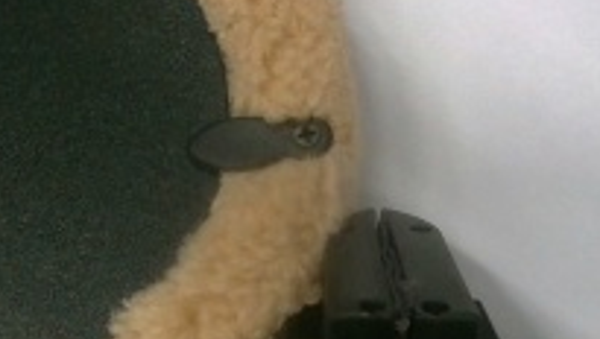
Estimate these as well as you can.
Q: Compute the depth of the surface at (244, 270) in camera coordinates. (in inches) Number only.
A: 4.4
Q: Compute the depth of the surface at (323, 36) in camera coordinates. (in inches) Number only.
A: 5.1
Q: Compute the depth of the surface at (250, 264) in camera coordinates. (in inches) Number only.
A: 4.4
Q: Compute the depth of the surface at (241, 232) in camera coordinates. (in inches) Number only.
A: 4.6
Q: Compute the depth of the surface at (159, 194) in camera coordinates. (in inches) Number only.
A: 5.1
